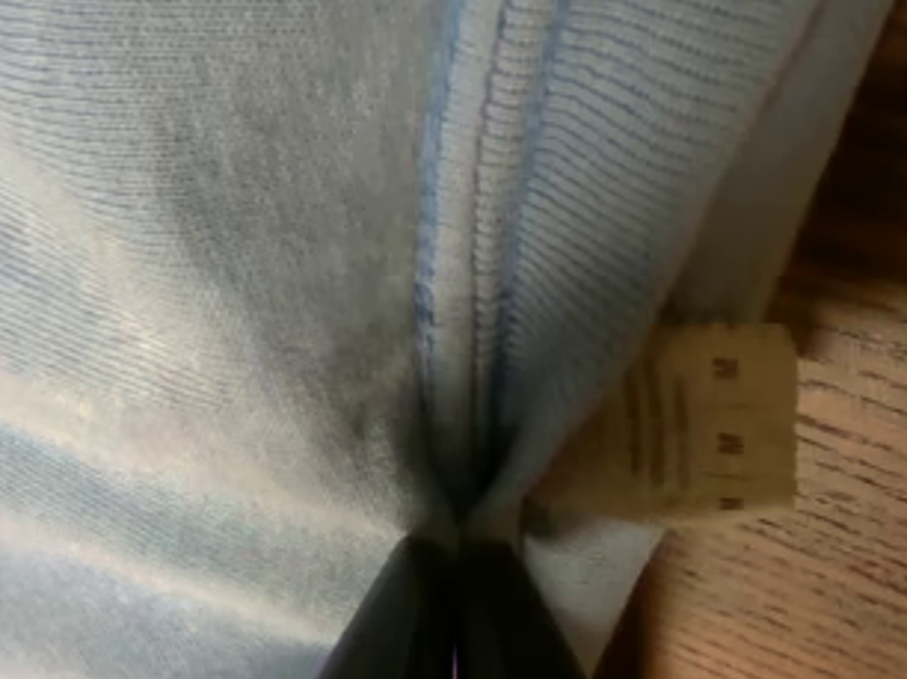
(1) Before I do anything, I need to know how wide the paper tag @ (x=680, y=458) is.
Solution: About 2.0 centimetres
